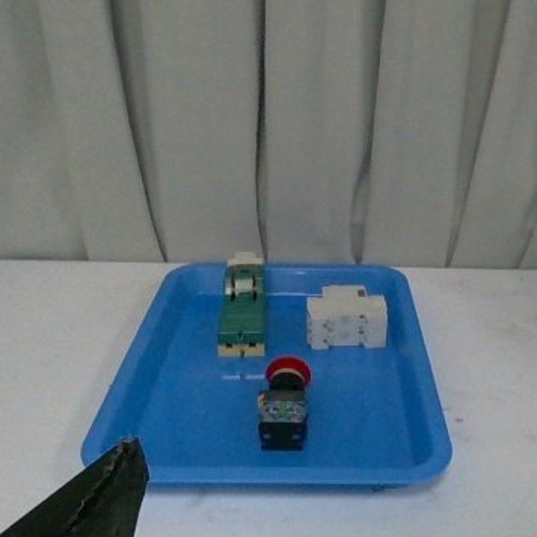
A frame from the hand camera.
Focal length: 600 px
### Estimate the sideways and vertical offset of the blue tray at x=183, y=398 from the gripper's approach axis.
left 0.132 metres, down 0.253 metres

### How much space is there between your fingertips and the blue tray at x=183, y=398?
approx 0.447 metres

